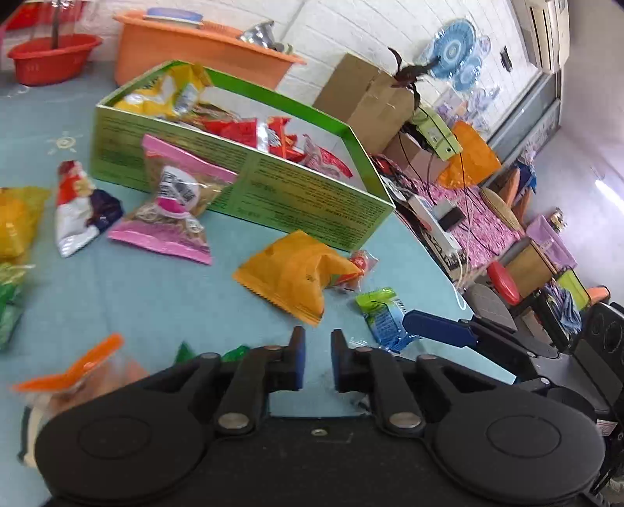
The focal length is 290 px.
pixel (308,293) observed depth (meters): 0.197
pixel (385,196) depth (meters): 0.274
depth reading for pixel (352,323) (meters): 0.238
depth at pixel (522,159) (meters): 2.229
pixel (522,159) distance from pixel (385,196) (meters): 2.929
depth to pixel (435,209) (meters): 0.726
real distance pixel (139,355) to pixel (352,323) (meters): 0.164
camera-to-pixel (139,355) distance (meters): 0.134
